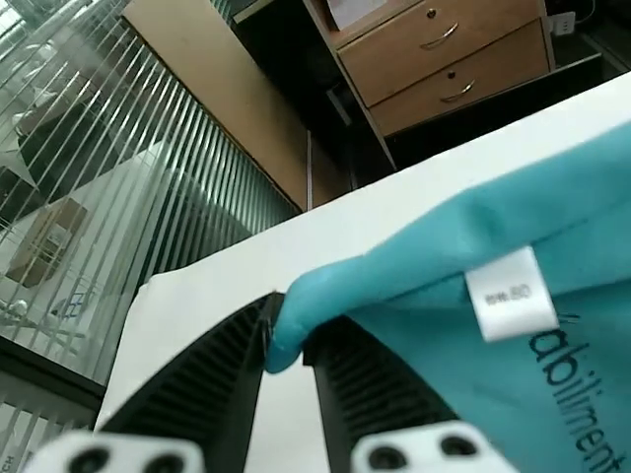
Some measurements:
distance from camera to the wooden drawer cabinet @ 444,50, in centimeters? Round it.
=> Roughly 132 centimeters.
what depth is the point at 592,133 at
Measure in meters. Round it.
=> 0.46 meters, roughly.
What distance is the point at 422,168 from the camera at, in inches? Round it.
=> About 22 inches from the camera.
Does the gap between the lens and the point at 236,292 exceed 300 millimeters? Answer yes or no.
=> Yes.
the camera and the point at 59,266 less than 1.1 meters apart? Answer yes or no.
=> Yes.
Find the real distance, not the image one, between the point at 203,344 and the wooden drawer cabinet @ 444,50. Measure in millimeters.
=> It comes to 1404 millimeters.
